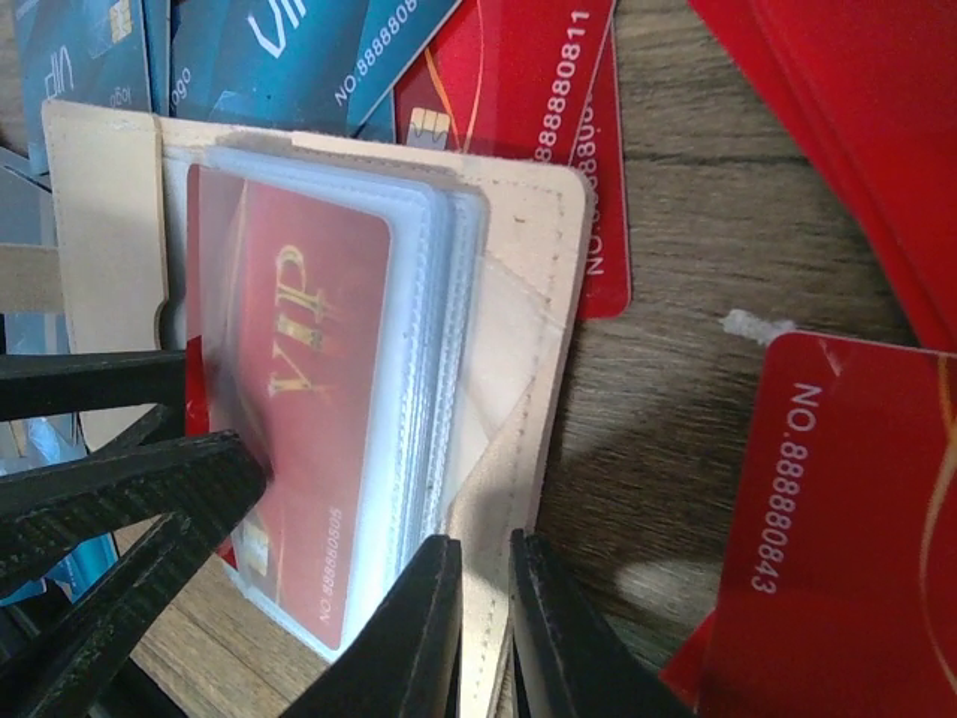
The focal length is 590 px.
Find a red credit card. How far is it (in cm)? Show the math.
Location: (600, 153)
Edge pixels: (594, 80), (606, 318)
Size in the image = sqrt((606 - 594)**2 + (318 - 80)**2) = 238 px
True size ~ 3.2 cm
Distance from the camera = focal length * true size / size in the image = 590 * 3.2 / 238 = 7.9 cm
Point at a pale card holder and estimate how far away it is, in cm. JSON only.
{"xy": [117, 160], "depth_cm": 13.8}
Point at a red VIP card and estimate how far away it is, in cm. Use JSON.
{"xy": [835, 624], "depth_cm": 6.7}
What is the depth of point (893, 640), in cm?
6.4
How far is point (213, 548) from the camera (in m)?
0.112
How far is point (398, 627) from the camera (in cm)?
6.4
